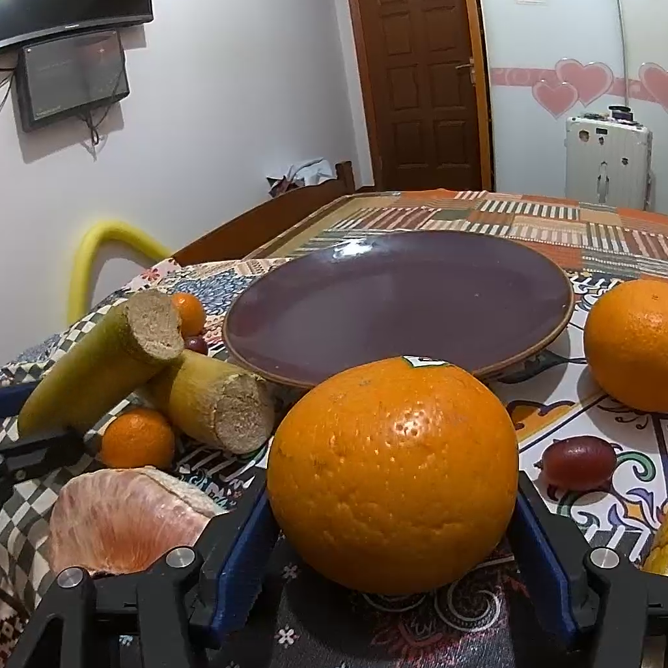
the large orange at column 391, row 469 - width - 5.6 centimetres
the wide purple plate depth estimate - 22.2 centimetres
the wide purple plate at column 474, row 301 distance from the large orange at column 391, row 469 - 16.5 centimetres
